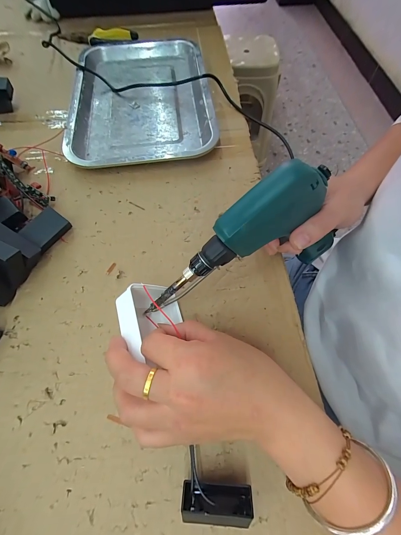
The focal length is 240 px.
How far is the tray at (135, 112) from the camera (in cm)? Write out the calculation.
Opposite edges: (64, 133), (220, 133)
Physical span ~ 24.4 cm
Span in the image = 220 - 64 = 156 px
Distance from the camera = focal length * physical span / span in the image = 240 * 24.4 / 156 = 37.5 cm
